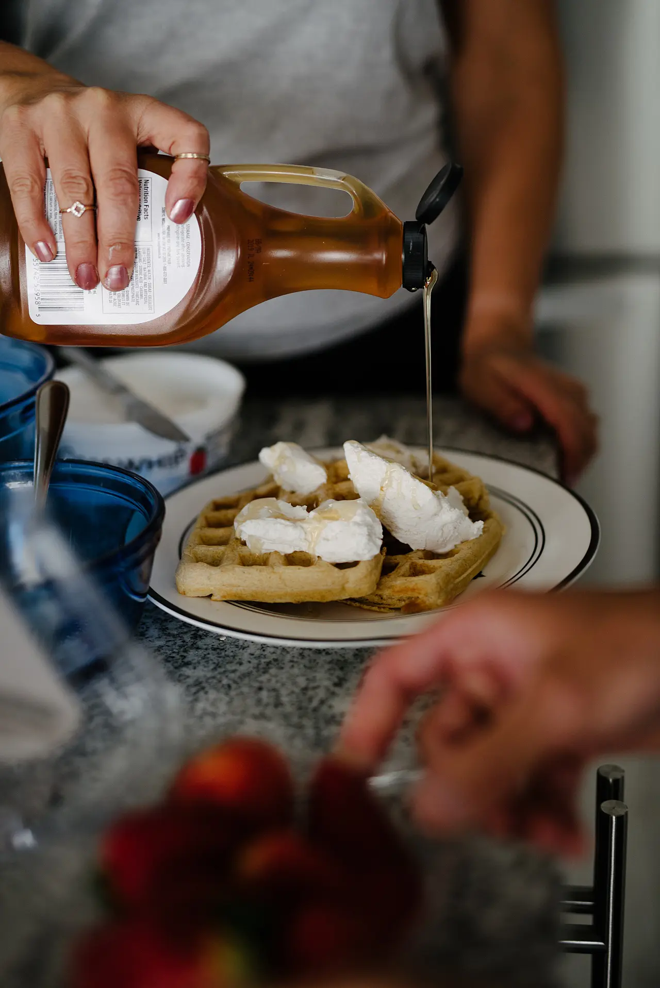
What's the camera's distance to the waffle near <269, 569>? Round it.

68 centimeters

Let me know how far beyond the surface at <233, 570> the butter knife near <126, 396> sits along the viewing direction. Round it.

17 centimeters

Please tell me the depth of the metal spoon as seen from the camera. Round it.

68 centimeters

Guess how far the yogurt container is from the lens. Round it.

93 centimeters

